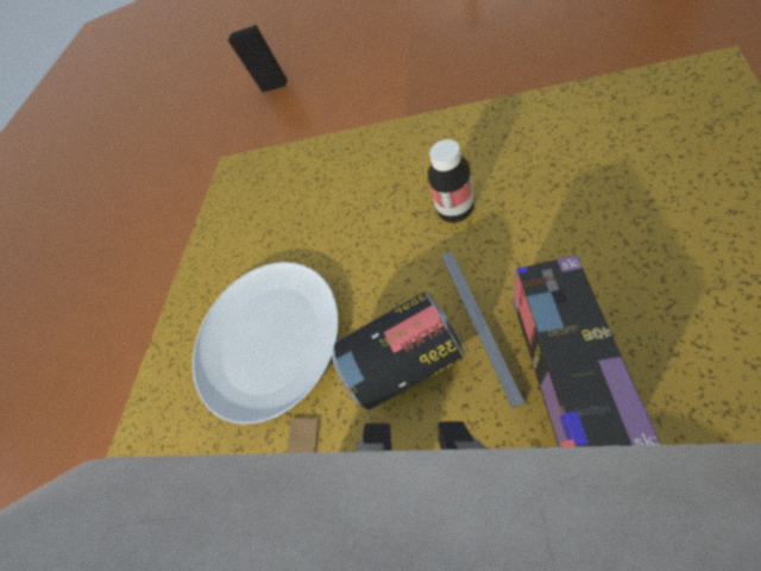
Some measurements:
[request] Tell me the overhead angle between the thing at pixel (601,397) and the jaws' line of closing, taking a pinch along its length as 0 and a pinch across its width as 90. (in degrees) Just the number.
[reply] 85
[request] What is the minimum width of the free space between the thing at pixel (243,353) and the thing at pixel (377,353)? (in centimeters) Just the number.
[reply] 2
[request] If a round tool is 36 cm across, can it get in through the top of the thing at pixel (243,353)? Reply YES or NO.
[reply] NO
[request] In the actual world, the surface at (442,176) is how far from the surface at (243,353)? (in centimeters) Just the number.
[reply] 32
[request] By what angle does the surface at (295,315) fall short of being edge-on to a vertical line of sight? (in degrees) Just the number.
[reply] 90
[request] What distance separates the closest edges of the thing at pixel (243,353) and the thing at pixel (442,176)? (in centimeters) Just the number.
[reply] 16
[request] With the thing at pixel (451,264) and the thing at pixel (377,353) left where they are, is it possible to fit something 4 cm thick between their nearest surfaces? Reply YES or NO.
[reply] NO
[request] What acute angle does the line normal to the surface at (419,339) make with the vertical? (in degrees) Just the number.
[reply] 22
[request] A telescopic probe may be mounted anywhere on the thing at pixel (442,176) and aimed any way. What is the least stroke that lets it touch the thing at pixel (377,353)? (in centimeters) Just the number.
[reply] 11
